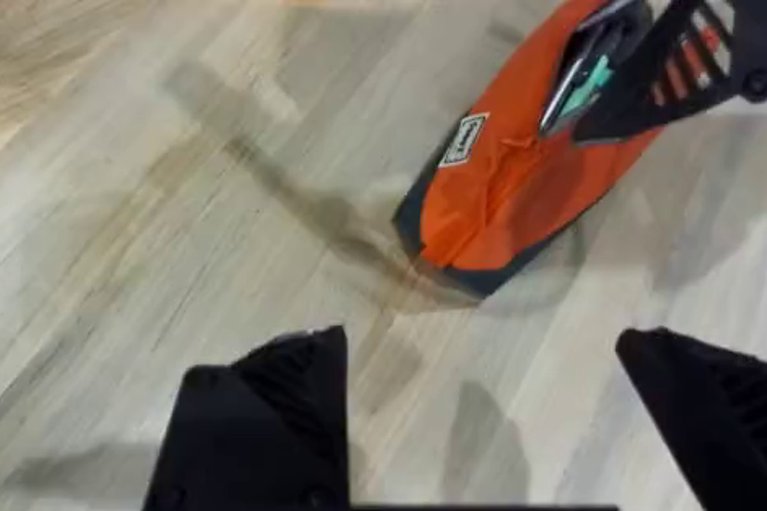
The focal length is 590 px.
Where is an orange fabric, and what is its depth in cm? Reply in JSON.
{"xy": [505, 197], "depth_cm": 28.3}
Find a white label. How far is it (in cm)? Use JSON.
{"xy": [458, 155], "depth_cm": 33.4}
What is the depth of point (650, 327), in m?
0.372
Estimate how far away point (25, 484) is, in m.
0.286
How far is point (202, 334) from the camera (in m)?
0.322
